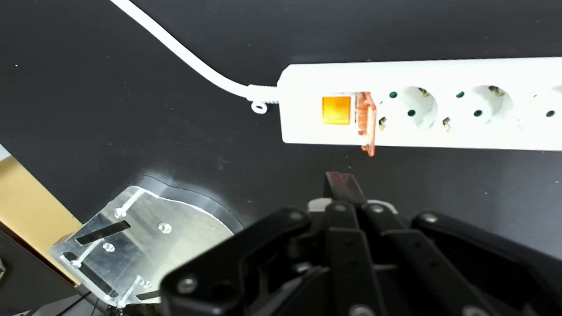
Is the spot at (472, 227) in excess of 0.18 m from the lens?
nope
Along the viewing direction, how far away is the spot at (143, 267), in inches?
15.9 in, roughly.
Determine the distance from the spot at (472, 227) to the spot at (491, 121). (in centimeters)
Roughly 12.5 cm in a straight line.
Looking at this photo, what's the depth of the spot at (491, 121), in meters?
I'd say 0.211 m.
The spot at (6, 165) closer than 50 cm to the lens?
nope
